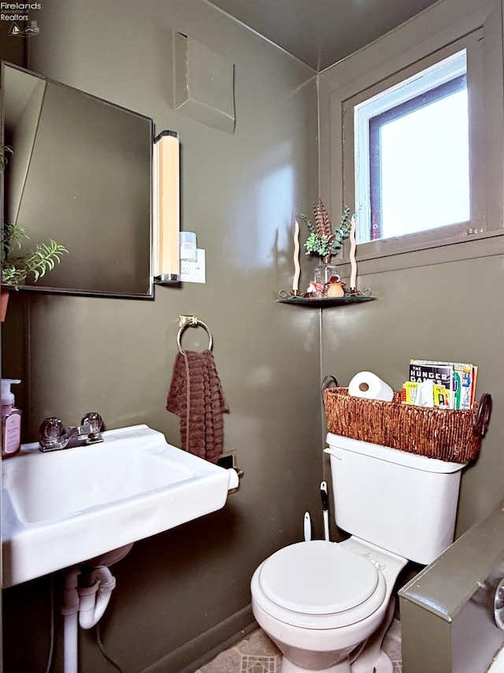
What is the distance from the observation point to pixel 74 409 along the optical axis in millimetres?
1165

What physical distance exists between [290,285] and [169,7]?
1.11 metres

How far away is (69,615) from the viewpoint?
1003mm

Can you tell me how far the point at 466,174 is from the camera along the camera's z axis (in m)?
1.46

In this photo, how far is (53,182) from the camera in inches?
44.8

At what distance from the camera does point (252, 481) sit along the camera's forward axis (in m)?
1.60

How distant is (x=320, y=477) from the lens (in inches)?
74.0

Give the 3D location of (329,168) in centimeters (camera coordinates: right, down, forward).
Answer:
(37, -79, 185)

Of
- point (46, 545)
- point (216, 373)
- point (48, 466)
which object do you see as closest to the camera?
point (46, 545)

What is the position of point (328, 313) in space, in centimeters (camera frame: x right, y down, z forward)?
(37, -11, 187)

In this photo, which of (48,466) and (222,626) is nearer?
(48,466)

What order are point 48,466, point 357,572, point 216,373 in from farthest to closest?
point 216,373, point 357,572, point 48,466

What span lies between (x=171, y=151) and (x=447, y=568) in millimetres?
1371

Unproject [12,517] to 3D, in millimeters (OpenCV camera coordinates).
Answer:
(-433, 328, 713)

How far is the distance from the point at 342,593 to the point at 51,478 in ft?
2.83

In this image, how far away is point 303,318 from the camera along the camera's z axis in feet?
5.99

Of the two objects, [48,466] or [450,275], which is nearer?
[48,466]

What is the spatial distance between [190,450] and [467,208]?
4.37 feet

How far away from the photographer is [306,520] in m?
1.68

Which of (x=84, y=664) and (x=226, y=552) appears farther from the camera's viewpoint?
(x=226, y=552)

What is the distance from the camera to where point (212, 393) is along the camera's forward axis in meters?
1.41

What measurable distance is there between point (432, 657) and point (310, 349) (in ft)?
4.04

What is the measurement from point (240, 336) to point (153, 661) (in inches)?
45.1
